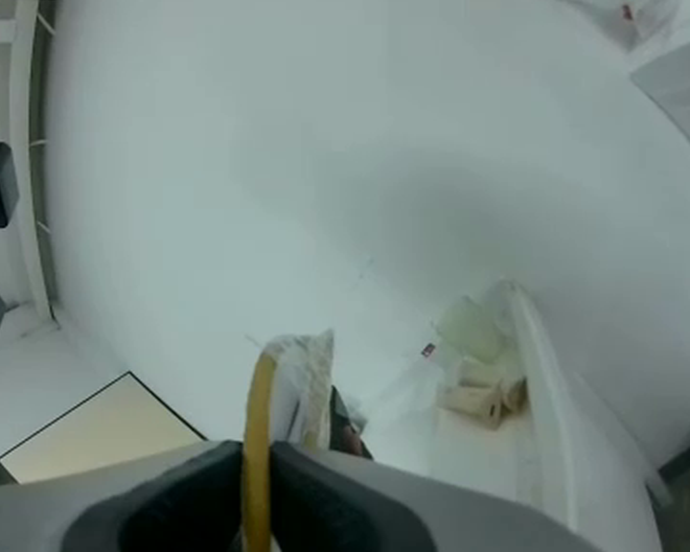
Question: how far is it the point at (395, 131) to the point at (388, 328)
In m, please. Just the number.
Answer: 0.381

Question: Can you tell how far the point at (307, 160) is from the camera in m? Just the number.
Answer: 0.558

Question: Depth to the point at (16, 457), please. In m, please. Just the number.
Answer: 0.623

